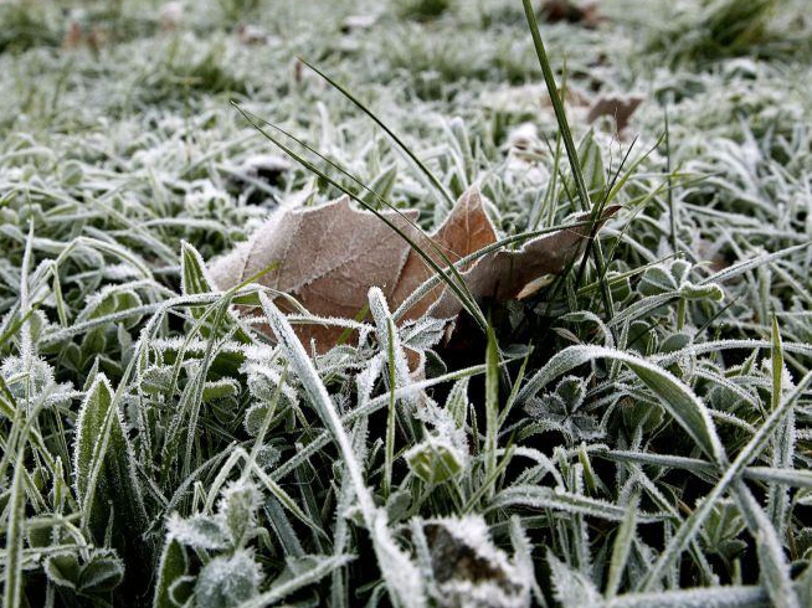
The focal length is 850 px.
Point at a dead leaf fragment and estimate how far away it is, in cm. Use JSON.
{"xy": [389, 262], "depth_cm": 28.5}
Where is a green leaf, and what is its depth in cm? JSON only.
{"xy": [652, 382], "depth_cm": 22.6}
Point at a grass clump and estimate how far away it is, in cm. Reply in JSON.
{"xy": [19, 30], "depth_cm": 102.8}
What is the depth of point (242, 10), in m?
1.059
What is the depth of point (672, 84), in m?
0.633
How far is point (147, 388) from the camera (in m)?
0.252
